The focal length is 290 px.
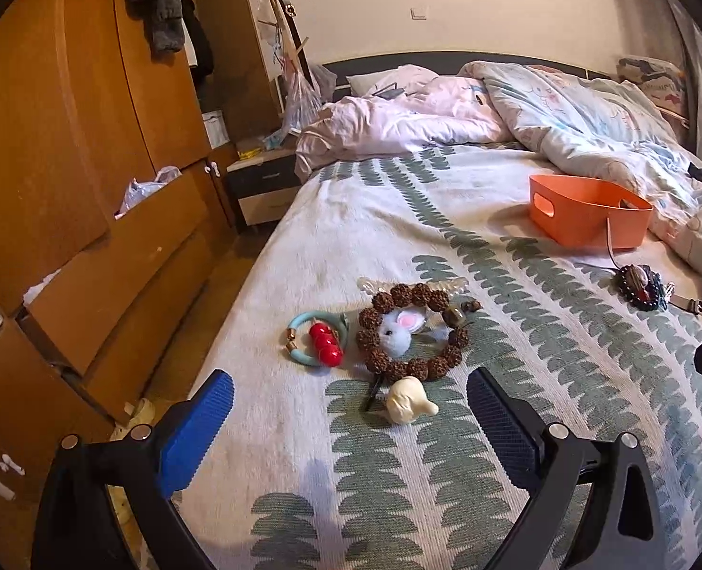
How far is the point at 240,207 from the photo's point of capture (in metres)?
1.609

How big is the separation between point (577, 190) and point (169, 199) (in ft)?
3.631

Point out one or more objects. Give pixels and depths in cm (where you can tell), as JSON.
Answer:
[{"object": "fluffy rabbit charm", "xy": [398, 333], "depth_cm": 23.6}, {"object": "nightstand", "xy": [265, 191], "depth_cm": 145.6}, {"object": "cream charm", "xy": [410, 402], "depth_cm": 18.4}, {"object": "pearl strand", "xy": [455, 285]}]

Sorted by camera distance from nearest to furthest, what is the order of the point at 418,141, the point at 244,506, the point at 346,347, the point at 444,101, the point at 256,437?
1. the point at 244,506
2. the point at 256,437
3. the point at 346,347
4. the point at 418,141
5. the point at 444,101

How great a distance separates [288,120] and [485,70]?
88.9 centimetres

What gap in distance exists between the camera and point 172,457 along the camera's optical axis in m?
0.058

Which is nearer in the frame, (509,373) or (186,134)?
(509,373)

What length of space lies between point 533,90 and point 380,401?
1.231m

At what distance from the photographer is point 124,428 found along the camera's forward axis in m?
0.607

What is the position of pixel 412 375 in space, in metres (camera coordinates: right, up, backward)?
(0.049, -0.071, -0.221)

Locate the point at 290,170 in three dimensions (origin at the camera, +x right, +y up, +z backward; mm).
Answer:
(-298, 573, -1372)

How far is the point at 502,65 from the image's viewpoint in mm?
854

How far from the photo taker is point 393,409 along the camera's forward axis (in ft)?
0.612

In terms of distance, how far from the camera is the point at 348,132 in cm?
81.9

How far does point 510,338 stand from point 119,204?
114.8 centimetres

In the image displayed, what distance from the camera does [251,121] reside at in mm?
1499

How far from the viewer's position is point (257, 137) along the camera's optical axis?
156.5 centimetres

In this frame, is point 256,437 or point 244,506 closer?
point 244,506
